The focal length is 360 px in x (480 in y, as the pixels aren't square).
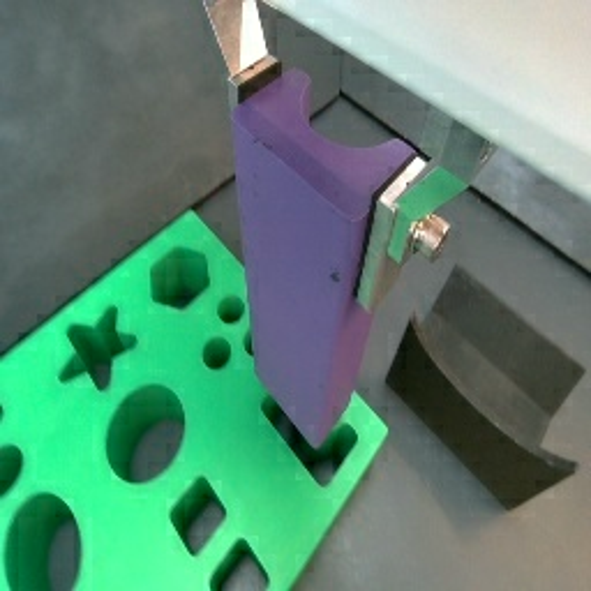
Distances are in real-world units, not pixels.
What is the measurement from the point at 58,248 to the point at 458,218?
417 millimetres

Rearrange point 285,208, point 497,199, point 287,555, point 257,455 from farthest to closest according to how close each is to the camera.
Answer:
point 497,199, point 257,455, point 287,555, point 285,208

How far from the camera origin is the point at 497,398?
0.307 m

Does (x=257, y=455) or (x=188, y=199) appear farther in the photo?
(x=188, y=199)

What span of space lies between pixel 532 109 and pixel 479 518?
27.7 cm

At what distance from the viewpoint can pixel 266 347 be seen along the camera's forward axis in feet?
0.652

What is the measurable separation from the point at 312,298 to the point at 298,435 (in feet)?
0.550

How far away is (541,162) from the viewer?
0.063m

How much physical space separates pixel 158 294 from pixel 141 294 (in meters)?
0.026

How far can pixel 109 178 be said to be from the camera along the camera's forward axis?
0.351 m

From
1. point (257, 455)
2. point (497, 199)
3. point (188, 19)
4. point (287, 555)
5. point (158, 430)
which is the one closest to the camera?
point (287, 555)

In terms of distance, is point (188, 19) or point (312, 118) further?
point (312, 118)

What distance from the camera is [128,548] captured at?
0.210 metres

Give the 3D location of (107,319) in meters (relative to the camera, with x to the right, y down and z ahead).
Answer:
(-0.145, 0.013, 0.287)

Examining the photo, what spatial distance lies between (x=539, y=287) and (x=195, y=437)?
35.7 cm

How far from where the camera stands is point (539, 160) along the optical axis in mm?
63

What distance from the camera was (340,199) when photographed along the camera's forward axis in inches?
4.27

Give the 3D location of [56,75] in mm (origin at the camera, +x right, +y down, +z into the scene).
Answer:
(-203, -147, 314)

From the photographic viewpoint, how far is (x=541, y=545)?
0.864 ft

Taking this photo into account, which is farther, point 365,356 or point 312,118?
point 312,118

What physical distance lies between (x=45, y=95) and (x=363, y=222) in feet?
1.084

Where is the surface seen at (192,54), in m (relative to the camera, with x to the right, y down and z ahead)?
(-0.102, -0.194, 0.381)

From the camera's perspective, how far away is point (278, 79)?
13.9 cm
